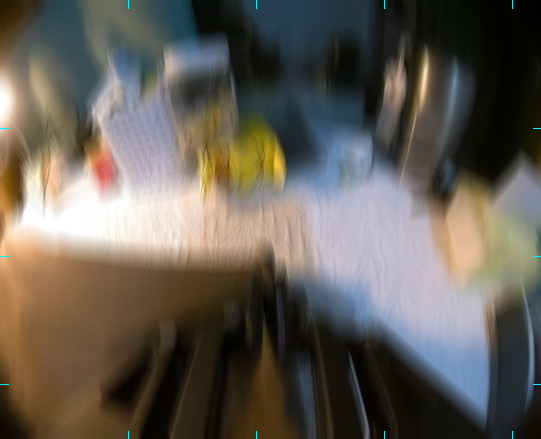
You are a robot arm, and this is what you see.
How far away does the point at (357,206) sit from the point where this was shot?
Roughly 0.186 m.
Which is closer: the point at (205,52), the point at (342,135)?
The point at (205,52).
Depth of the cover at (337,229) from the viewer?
Roughly 0.169 m.
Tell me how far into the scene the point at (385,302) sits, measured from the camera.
Roughly 0.121 m.
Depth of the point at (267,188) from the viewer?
Roughly 0.211 m.
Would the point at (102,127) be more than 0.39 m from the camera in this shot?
No.
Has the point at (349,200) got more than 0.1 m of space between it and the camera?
Yes.
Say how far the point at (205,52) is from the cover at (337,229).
Roughly 0.197 m.
